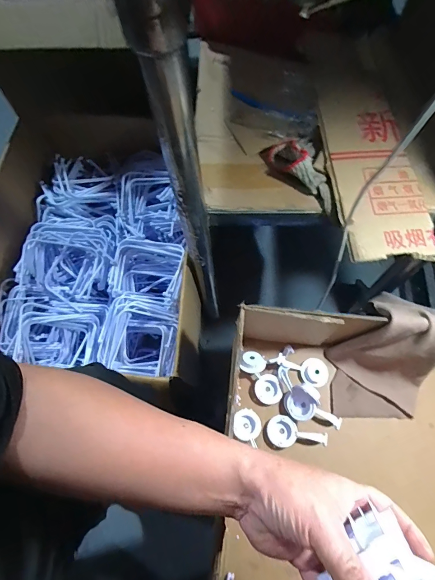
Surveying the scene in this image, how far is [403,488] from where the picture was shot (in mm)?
472

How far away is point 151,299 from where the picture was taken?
0.65m

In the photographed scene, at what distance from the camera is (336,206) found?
440mm

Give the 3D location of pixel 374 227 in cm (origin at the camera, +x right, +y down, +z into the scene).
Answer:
(19.1, -7.6, 42.2)

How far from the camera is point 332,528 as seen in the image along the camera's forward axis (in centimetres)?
24.1

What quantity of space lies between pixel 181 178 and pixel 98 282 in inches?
15.06

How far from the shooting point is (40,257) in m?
0.67

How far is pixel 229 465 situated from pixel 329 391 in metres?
0.28

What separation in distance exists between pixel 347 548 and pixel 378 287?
50.0 cm

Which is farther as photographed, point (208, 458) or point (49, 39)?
point (49, 39)

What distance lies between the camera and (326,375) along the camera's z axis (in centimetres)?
51.3

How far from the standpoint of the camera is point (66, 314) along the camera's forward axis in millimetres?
677

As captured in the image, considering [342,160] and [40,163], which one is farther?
[40,163]

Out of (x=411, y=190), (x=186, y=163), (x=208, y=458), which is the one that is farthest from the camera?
(x=411, y=190)

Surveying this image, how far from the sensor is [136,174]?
740 millimetres

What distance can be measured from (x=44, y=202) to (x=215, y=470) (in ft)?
2.33

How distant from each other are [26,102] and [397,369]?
0.85 metres

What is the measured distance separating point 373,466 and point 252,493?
0.30m

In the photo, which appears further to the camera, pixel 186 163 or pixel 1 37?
pixel 1 37

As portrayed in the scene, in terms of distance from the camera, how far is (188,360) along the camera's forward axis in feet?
2.73

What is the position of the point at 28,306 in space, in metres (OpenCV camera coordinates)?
(-0.359, 0.032, 0.656)

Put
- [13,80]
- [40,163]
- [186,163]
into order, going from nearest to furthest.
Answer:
[186,163], [13,80], [40,163]

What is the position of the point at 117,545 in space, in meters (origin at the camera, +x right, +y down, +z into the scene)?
(-0.203, 0.517, 0.699)
